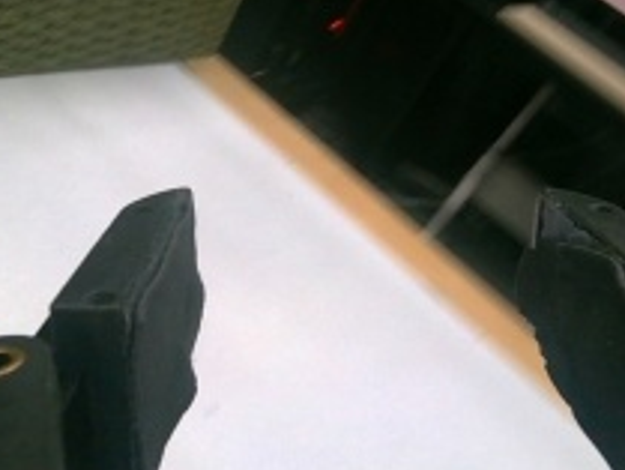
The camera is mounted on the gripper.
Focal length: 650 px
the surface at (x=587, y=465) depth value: 43.4 centimetres
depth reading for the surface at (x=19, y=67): 42.2 centimetres
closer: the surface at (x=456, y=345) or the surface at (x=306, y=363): The surface at (x=306, y=363)
